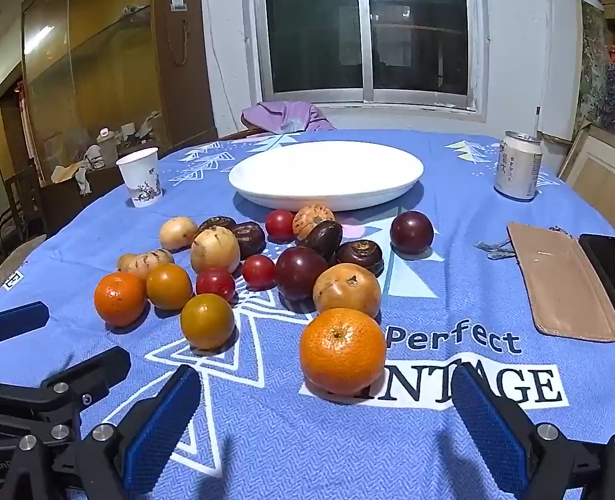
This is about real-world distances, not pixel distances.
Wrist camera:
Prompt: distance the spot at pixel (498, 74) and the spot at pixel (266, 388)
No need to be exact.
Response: Approx. 63 inches

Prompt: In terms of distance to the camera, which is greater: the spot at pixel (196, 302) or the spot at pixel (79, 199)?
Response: The spot at pixel (79, 199)

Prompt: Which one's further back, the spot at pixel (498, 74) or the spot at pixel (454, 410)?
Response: The spot at pixel (498, 74)

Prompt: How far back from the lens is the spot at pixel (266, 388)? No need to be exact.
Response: Approx. 7 inches

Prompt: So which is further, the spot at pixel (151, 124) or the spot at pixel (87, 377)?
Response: The spot at pixel (151, 124)

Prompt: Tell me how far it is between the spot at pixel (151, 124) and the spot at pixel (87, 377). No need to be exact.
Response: Approx. 66 inches

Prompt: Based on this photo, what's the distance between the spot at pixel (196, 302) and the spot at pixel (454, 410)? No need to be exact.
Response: Approx. 7 inches

